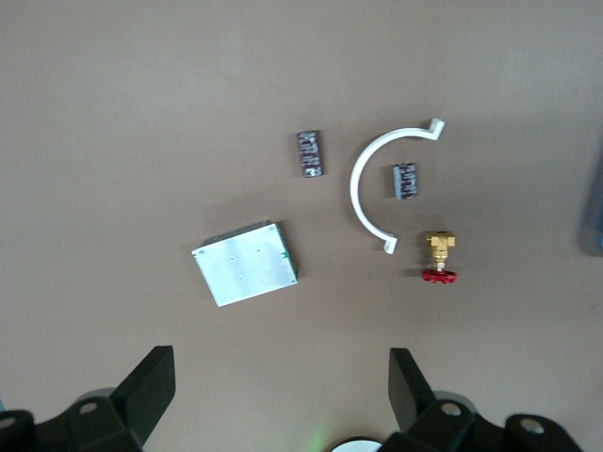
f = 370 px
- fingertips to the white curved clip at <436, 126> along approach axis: 33.8cm
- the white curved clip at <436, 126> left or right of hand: Right
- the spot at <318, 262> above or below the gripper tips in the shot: Above
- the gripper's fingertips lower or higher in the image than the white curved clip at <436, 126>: Lower
